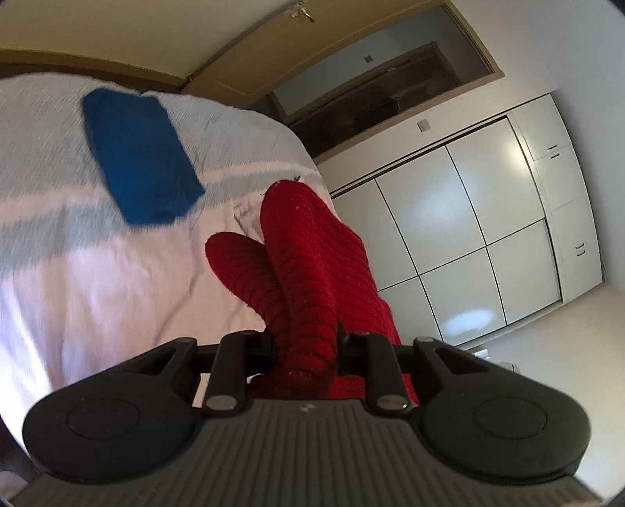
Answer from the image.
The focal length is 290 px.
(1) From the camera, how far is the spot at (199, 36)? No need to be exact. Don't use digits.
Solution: one hundred thirty centimetres
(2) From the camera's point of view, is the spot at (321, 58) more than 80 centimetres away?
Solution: yes
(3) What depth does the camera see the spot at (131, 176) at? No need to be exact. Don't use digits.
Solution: forty-three centimetres
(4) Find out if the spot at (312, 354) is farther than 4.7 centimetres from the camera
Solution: yes
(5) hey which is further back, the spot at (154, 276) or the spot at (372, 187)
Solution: the spot at (372, 187)
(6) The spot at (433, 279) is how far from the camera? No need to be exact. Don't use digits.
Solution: two hundred twenty-nine centimetres
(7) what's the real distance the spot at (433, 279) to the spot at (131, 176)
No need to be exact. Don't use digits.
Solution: two hundred thirty-four centimetres
